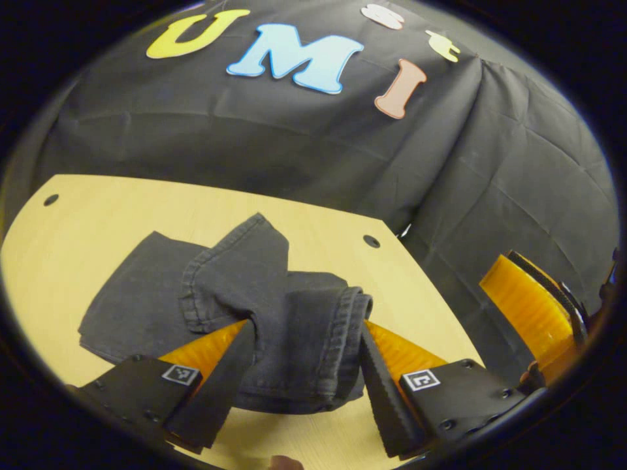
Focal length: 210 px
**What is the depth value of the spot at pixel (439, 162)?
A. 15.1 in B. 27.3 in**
B.

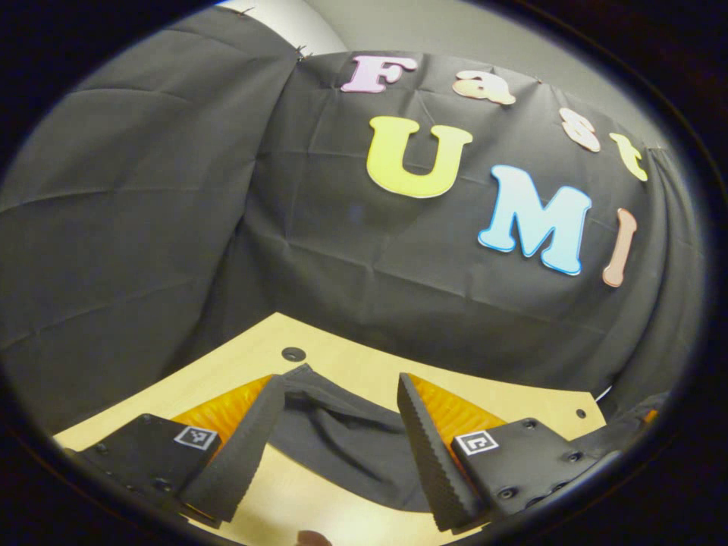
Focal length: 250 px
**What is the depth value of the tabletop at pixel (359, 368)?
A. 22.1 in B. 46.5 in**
A.

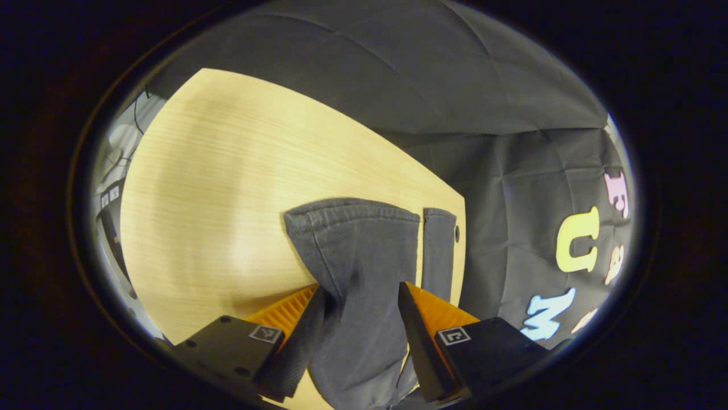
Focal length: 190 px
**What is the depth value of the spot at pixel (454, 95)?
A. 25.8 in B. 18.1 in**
A.

